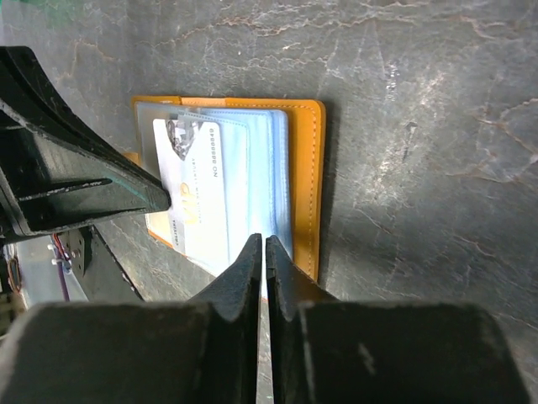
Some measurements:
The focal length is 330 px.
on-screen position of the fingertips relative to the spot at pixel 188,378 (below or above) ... Above
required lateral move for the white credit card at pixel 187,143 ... Left
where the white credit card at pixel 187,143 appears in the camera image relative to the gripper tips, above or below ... Above
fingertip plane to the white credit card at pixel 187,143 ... 58 mm
